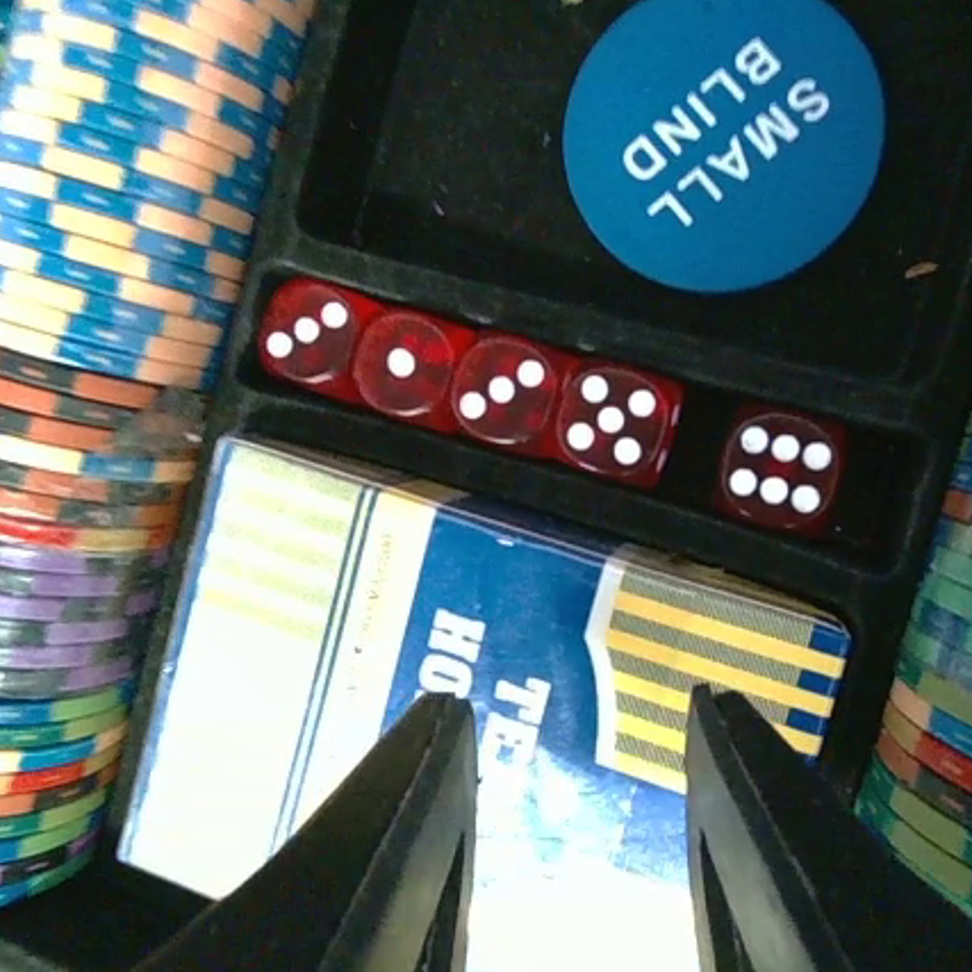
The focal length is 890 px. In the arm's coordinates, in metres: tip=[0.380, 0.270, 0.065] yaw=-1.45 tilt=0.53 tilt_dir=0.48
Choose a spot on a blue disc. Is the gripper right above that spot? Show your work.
Blue disc: at (722, 117)
Spot straight below the gripper: (611, 699)
Gap right in the picture ≈ 0.014 m
Gap up in the picture ≈ 0.083 m
Picture right, in the arm's axes = (cos(yaw), sin(yaw)) = (cos(-1.45), sin(-1.45)) = (0.121, -0.993)
Picture up, in the arm's axes = (-sin(yaw), cos(yaw)) = (0.993, 0.121)
Move = gap right × picture right + gap up × picture up = 0.014 × (0.121, -0.993) + 0.083 × (0.993, 0.121) = (0.084, -0.004) m
New position = tip + move = (0.380, 0.270) + (0.084, -0.004) = (0.464, 0.266) m
Distance to move = √(0.084² + (-0.004)²) = 0.084 m
Lined up (within 0.02 m)? 0.084 ≥ 0.02, so no
